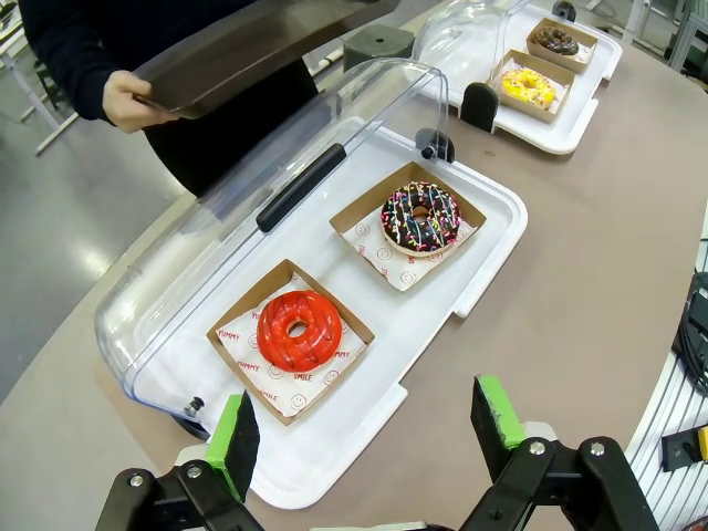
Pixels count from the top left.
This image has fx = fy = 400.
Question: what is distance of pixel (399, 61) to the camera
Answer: 0.377 meters.

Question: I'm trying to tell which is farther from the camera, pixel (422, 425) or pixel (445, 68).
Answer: Pixel (445, 68).

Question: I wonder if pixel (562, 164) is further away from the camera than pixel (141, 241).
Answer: No.

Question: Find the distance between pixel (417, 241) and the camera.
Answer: 0.448 meters.

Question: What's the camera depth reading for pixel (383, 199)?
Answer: 0.505 meters.

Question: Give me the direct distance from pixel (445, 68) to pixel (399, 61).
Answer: 0.307 meters.

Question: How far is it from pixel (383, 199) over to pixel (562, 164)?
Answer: 0.279 meters.

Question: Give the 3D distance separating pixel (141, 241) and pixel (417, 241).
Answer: 1.419 meters.

